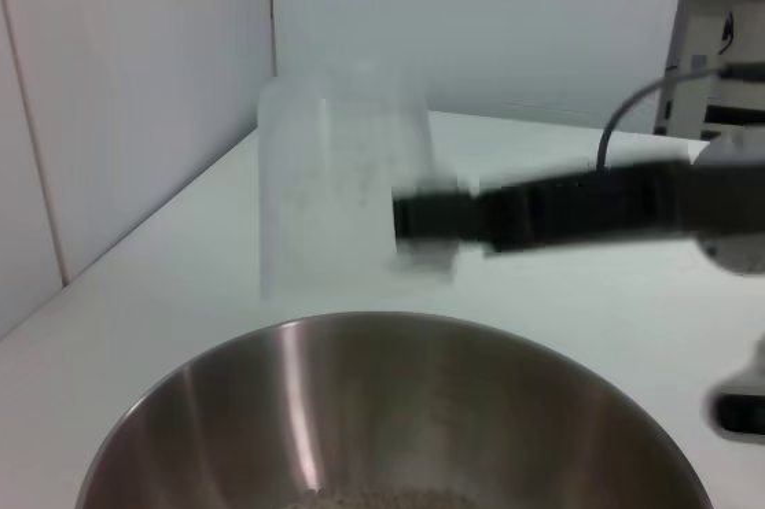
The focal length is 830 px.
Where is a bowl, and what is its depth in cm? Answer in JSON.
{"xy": [339, 402], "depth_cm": 41.3}
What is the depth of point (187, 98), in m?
0.706
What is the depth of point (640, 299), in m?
0.547
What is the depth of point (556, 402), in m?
0.374
